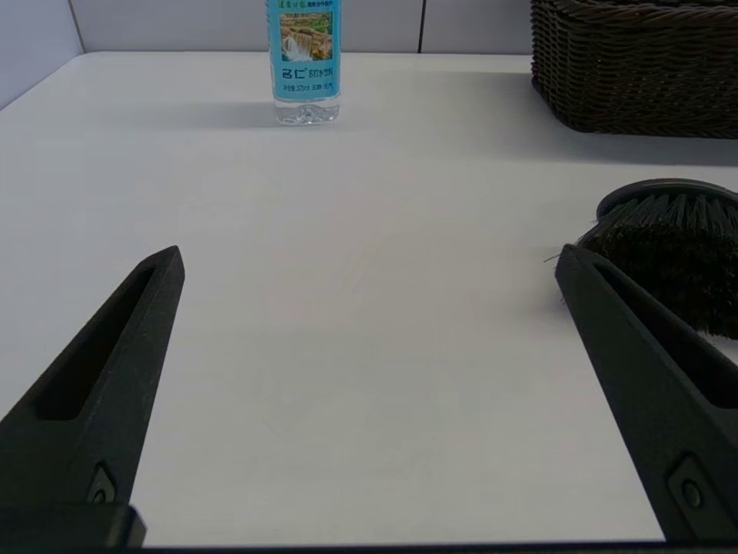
camera depth of the bottle located at (304,61) ... 39.2cm
point (403,23) distance from lens ... 58.2cm
the brush located at (709,261) range from camera ... 23.5cm
